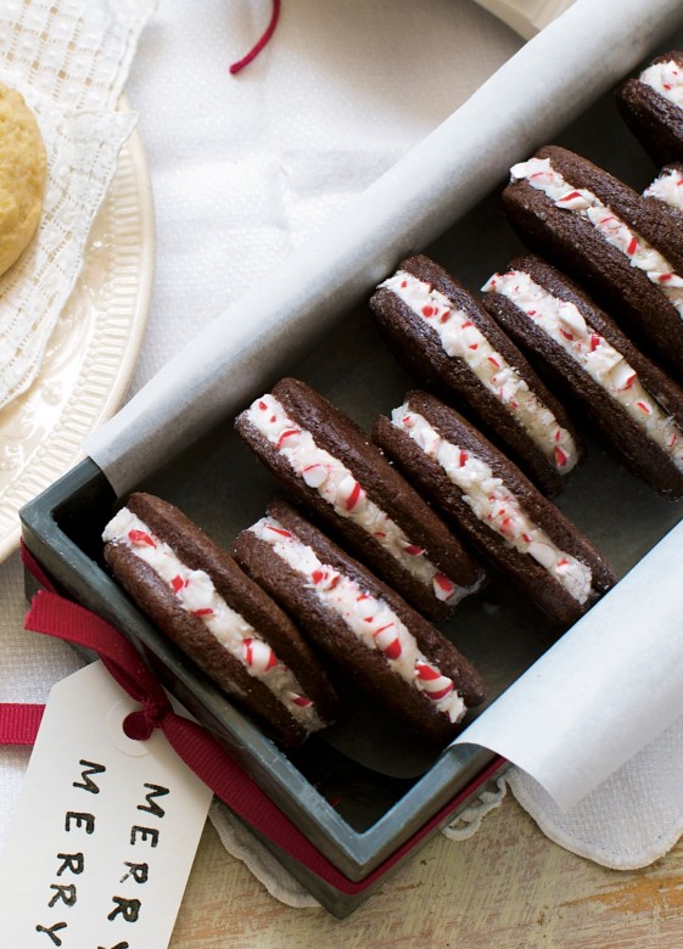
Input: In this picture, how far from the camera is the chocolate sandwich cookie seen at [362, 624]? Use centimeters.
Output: 38.8 centimetres
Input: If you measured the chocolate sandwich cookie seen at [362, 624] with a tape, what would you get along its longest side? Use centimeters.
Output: 6.0 centimetres
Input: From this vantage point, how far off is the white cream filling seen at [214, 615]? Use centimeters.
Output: 38.6 centimetres
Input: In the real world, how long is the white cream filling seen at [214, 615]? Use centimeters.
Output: 6.1 centimetres
